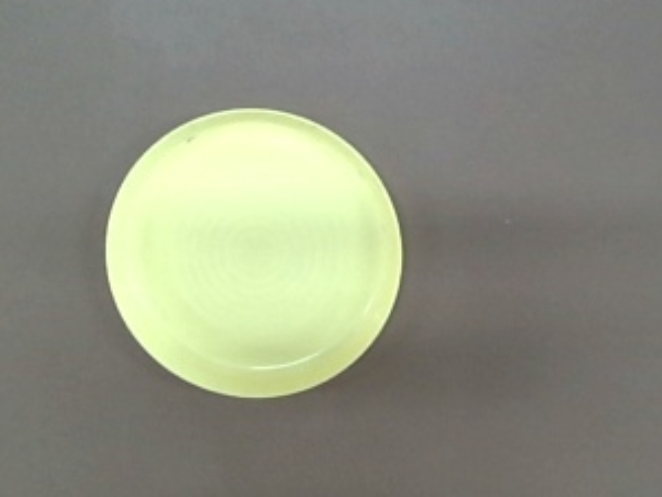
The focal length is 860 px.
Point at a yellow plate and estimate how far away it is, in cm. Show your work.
Location: (250, 228)
Endpoints: (150, 149), (358, 357)
Size in the image = √((358 - 150)² + (357 - 149)²) = 294 px
True size ≈ 18.6 cm
Distance = focal length · true size / size in the image = 860 · 18.6 / 294 = 54.4 cm
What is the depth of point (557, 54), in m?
0.534
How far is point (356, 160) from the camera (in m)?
0.534
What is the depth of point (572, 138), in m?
0.545
